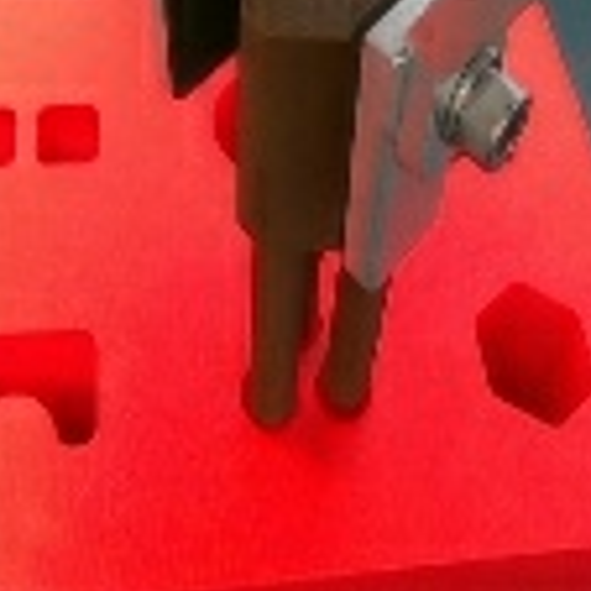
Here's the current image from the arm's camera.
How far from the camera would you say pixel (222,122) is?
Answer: Approx. 268 millimeters
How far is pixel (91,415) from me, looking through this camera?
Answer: Approx. 235 millimeters
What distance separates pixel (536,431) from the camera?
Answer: Approx. 220 millimeters
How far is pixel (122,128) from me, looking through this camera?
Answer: Approx. 249 millimeters
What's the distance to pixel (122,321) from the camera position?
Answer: Approx. 218 millimeters
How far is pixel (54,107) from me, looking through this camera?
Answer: Approx. 250 millimeters
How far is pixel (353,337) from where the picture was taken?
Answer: Approx. 193 millimeters
